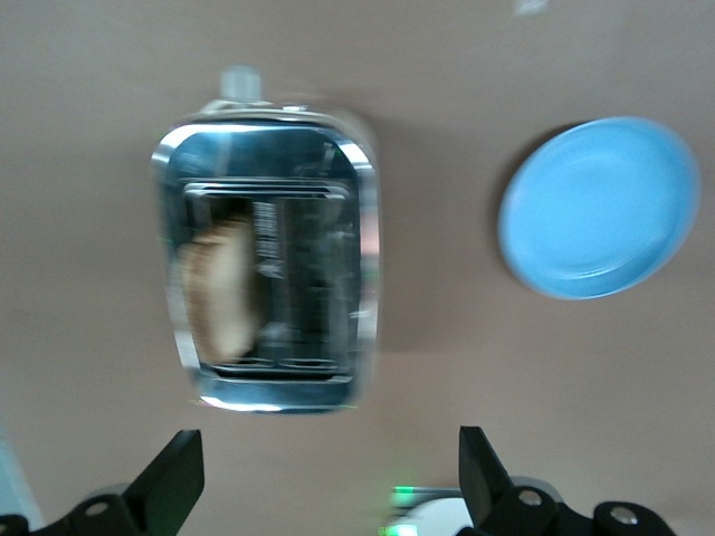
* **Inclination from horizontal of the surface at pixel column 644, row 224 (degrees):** 6 deg
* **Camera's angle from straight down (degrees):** 22 deg
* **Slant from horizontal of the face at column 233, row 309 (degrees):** 75 deg
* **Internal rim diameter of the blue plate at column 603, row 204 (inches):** 7.4 inches
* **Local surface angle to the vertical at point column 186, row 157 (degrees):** 87 deg
